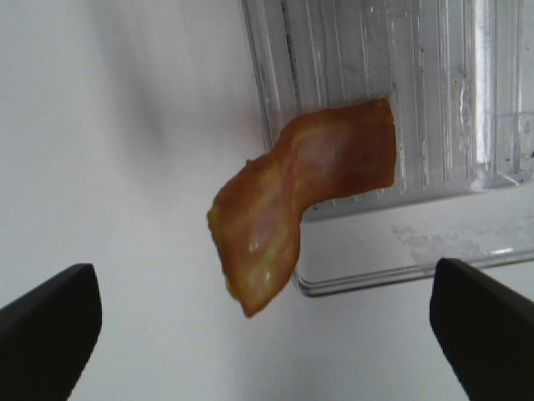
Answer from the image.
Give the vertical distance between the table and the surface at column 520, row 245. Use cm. Its height is 4.3 cm.
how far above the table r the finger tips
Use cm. The tips are 8.8 cm up.
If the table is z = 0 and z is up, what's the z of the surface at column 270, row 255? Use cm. It's 7.4 cm up.
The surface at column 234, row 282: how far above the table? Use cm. It's 8.6 cm up.
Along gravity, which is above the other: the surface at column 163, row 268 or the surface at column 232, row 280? The surface at column 232, row 280 is higher.
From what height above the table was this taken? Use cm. The camera is at 19.3 cm.
